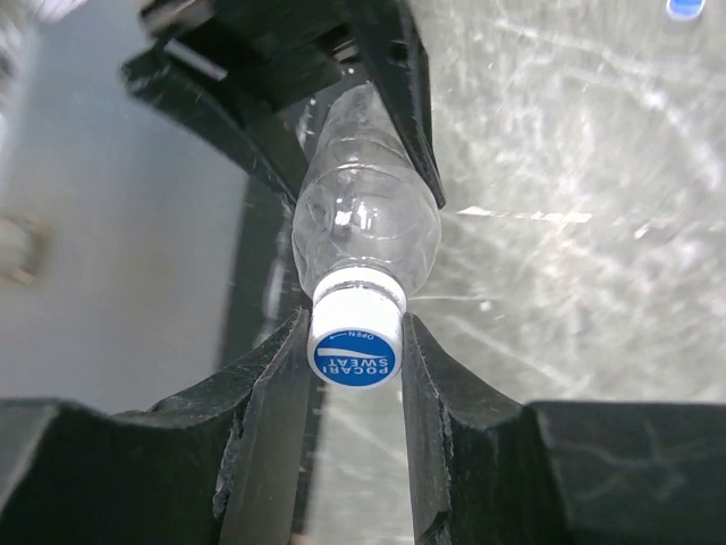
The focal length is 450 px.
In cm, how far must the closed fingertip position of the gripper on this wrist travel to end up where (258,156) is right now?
9.2

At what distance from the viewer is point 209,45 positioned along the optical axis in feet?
0.56

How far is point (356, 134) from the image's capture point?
19.5cm

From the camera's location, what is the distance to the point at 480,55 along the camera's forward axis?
435 millimetres

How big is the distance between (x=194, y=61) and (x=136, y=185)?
384 mm

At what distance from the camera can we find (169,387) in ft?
1.48

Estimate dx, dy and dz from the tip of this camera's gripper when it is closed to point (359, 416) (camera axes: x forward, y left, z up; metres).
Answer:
(0.253, 0.006, -0.113)

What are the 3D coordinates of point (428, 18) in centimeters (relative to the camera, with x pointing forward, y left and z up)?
(45.6, -5.8, 25.9)

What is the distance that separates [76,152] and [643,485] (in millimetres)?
654

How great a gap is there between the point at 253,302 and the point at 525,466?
1.406ft

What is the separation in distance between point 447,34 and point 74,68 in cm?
47.1

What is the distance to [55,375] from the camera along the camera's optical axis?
0.49 metres

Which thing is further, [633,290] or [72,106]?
[72,106]

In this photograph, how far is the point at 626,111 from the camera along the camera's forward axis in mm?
392

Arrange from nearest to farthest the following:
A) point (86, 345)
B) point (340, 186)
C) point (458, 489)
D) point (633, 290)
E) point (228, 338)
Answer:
1. point (458, 489)
2. point (340, 186)
3. point (633, 290)
4. point (228, 338)
5. point (86, 345)

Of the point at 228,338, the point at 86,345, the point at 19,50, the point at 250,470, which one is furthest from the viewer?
the point at 19,50

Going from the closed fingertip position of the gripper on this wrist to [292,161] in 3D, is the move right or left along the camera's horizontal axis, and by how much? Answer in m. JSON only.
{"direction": "left", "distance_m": 0.034}

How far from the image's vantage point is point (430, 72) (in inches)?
17.50

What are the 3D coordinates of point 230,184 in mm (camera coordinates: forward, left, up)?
(474, 150, 91)

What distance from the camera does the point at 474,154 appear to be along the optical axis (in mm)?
418

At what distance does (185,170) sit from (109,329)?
19.2 centimetres

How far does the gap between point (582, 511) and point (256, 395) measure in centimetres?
6.6

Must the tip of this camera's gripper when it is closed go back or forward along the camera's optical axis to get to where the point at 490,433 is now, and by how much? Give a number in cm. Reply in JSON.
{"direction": "back", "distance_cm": 10.8}

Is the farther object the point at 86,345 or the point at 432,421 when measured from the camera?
the point at 86,345

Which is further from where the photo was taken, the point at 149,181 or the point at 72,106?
the point at 72,106

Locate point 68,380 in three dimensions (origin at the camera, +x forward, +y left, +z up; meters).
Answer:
(0.483, 0.332, -0.121)

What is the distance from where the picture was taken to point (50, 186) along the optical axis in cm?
54.0
